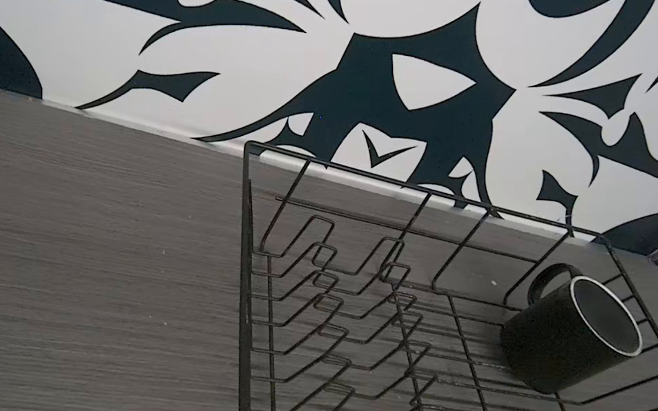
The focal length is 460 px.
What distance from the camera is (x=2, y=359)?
326mm

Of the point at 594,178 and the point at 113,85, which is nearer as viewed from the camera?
the point at 113,85

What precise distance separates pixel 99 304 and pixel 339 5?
381 millimetres

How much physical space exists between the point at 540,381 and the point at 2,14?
683 mm

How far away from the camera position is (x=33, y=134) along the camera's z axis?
45.9cm

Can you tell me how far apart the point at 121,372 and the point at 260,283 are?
0.165 m

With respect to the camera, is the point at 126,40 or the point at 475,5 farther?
the point at 475,5

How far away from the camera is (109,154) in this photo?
0.491 metres

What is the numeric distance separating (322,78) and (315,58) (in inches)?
1.15

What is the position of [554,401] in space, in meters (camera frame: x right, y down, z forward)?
(0.237, 0.199, 0.553)

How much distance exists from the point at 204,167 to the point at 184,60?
12.1cm

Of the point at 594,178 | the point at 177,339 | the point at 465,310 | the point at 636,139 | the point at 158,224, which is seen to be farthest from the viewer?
the point at 594,178

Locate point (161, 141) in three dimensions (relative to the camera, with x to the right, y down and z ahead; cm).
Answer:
(-20.8, -7.4, 54.0)

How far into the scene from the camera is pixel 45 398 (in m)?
0.326

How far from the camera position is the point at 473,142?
2.255 ft

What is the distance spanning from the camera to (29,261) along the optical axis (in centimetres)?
38.0

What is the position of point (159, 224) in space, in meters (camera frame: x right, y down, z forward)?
(-0.182, 0.019, 0.469)

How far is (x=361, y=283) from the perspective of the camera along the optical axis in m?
0.550

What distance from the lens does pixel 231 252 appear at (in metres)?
0.492

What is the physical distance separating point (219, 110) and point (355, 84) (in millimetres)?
174

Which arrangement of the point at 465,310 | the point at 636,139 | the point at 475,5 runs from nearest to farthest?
the point at 475,5, the point at 465,310, the point at 636,139

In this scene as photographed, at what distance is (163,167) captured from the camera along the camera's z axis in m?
0.517

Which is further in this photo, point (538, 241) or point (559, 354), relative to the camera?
point (538, 241)
